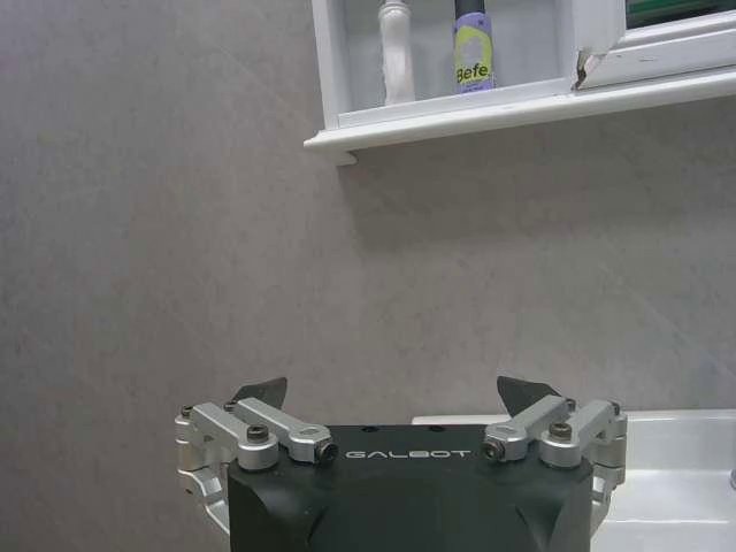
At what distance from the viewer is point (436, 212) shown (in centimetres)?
61.9

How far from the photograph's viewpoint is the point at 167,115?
690 millimetres

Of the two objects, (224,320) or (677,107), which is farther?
(224,320)

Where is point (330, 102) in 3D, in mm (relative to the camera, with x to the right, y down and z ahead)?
(-45, -209, 530)

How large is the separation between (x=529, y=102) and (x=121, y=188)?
61.9 cm

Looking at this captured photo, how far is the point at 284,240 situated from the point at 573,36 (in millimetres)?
441

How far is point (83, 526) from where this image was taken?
81.9 cm

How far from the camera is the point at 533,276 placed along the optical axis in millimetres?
601

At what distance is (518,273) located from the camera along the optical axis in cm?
60.4

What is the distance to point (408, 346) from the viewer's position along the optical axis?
64.7cm

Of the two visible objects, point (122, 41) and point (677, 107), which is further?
point (122, 41)

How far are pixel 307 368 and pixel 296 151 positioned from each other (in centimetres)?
32.2

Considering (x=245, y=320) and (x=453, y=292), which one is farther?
(x=245, y=320)

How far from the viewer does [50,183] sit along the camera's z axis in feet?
2.46

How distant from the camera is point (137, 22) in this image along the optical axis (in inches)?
26.86

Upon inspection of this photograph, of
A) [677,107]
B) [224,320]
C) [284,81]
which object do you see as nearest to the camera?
[677,107]

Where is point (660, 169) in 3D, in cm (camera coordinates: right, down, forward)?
(36.1, -13.8, 55.5)

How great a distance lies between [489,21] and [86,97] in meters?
0.62

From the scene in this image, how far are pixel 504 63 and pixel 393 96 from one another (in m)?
0.16

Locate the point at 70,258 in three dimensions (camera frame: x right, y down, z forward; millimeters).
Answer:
(-504, -38, 757)

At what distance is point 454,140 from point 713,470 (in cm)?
52.4

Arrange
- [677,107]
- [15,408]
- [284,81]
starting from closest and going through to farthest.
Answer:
[677,107], [284,81], [15,408]

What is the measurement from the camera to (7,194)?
2.527 feet
